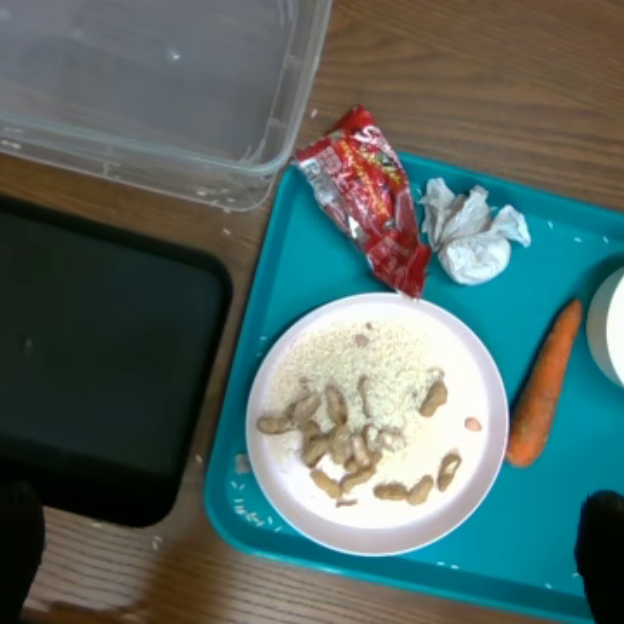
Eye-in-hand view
Of the two ends of the x-interval covering the red wrapper and the carrot, which, right or left, is set by the carrot?
right
With x increasing toward the image's left edge, which of the red wrapper or the carrot has the larger x?
the red wrapper
If you ran np.flipud on the photo, which side would the teal tray at (501,564) appear on, right or left?
right
